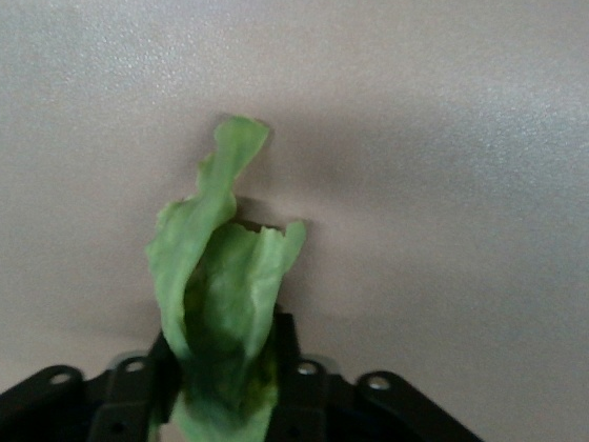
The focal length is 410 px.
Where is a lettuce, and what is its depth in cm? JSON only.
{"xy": [218, 270], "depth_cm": 13.2}
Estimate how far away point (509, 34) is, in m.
0.133
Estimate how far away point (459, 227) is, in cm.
14.9
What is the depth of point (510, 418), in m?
0.165
